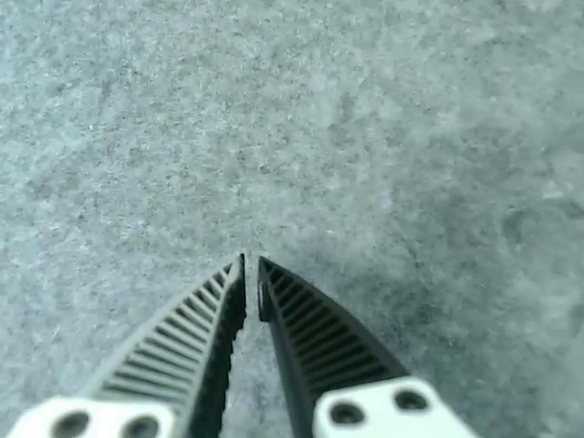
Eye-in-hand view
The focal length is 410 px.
The distance from the camera to the surface at (161, 28) is one hundred seventy-three millimetres.
The distance separating the surface at (577, 59) and the surface at (460, 285) is roughly one hundred six millimetres.
The depth of the surface at (3, 387) is one hundred forty-one millimetres.
The camera's distance to the surface at (414, 17) comes out to one hundred seventy-two millimetres.
The camera sees the surface at (412, 96) at a depth of one hundred sixty-three millimetres.
A straight line from the surface at (3, 387) to the surface at (161, 28) would be one hundred forty-nine millimetres long.
